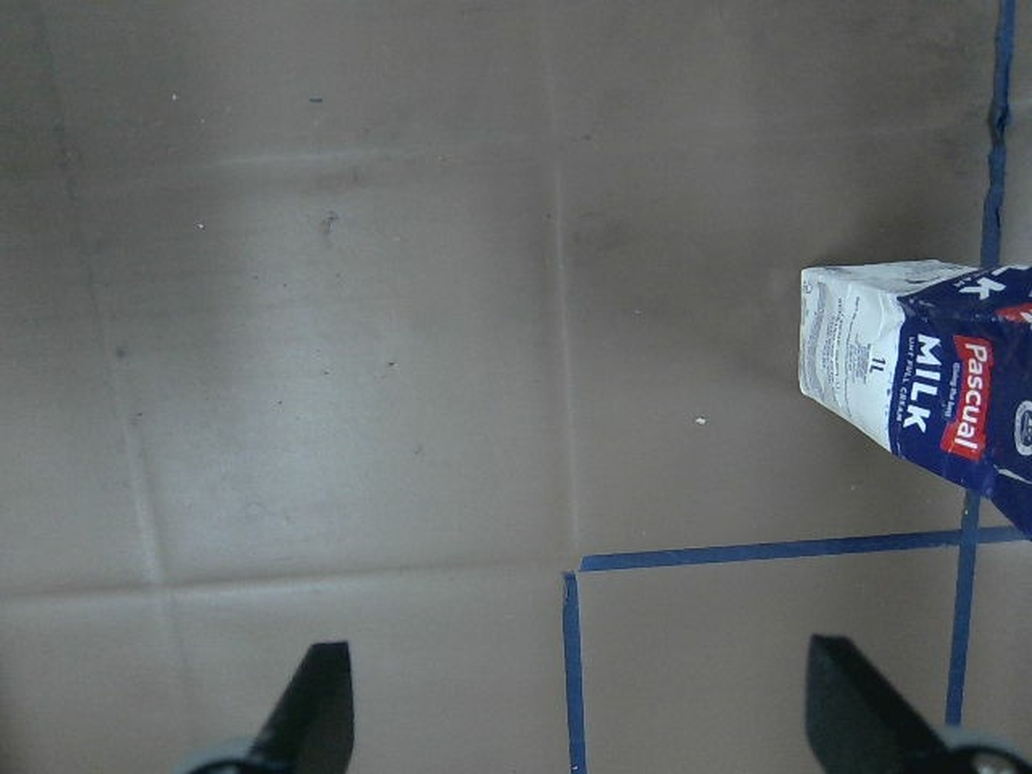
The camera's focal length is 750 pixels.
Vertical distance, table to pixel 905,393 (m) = 0.11
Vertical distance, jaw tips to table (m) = 0.26
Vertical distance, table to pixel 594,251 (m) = 0.00
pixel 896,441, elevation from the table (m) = 0.11
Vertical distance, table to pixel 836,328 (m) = 0.05
